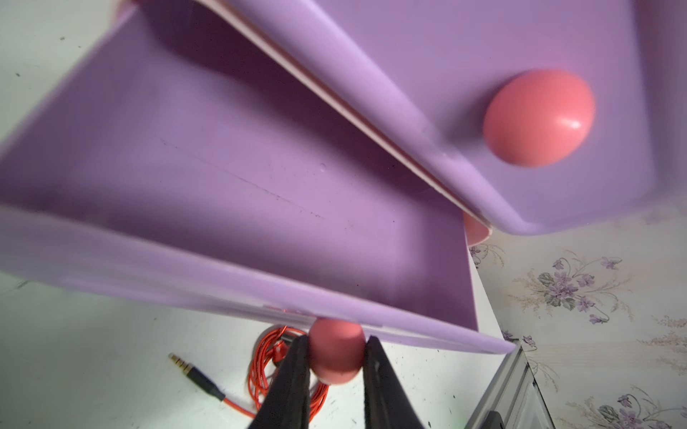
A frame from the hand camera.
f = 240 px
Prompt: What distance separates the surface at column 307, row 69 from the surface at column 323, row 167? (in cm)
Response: 7.0

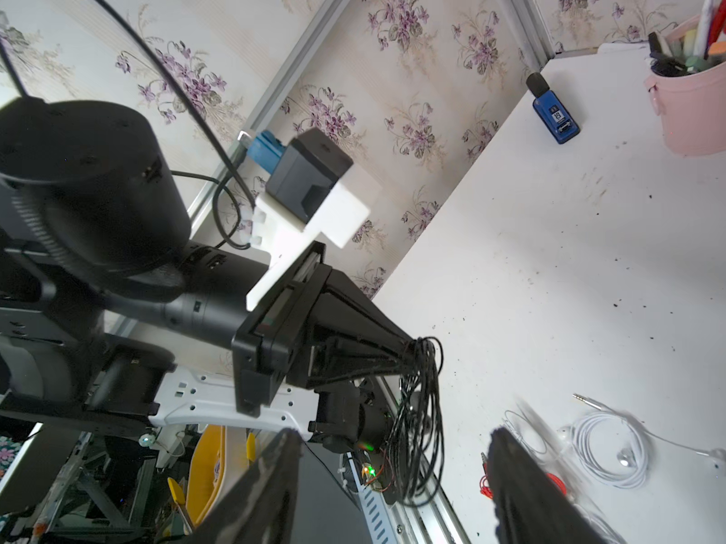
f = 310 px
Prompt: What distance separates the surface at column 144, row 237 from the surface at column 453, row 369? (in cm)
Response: 43.2

